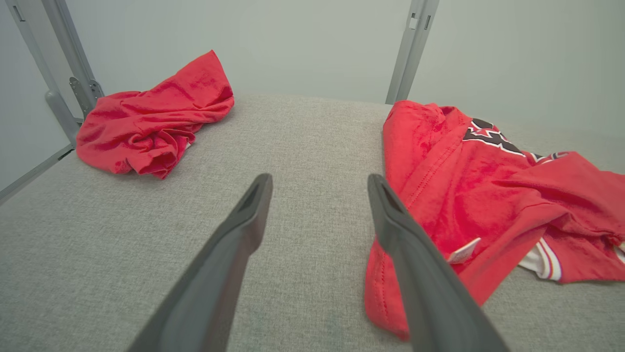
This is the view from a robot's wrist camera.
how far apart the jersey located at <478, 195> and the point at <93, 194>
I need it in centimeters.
My estimate is 35.8 centimetres.

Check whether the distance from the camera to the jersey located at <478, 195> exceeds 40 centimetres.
No.

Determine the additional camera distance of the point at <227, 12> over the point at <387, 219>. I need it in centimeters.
Approximately 56.1 centimetres.

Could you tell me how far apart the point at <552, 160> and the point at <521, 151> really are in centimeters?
My estimate is 2.9 centimetres.

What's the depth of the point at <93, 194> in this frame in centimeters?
About 21.8 centimetres.

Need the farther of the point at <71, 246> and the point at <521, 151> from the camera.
It's the point at <521, 151>.

